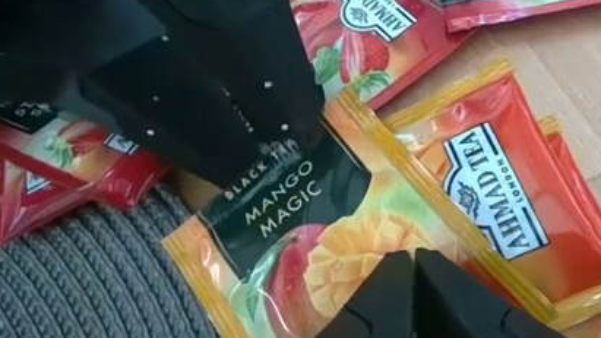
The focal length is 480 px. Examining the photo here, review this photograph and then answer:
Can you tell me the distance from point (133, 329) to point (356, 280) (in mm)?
65

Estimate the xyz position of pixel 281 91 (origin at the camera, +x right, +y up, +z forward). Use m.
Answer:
(-0.005, 0.021, 0.129)

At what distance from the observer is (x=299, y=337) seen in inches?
4.46

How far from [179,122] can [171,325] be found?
55 mm

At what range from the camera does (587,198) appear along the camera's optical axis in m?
0.104

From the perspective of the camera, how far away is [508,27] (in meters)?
0.143

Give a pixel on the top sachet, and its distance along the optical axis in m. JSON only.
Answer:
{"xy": [316, 227], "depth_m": 0.122}

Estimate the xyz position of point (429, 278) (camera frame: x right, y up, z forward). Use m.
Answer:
(0.024, -0.020, 0.085)

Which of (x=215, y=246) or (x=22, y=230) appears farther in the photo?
(x=22, y=230)

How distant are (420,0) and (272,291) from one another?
4.05 inches

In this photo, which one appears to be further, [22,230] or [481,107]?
[22,230]

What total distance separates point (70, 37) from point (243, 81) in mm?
43

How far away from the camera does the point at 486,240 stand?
10.3 centimetres

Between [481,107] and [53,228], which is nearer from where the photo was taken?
[481,107]

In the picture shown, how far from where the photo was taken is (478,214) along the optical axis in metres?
0.107

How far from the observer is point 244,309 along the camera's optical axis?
121mm

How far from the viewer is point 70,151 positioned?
15.5cm

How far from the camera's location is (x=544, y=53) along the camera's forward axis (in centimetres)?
13.5
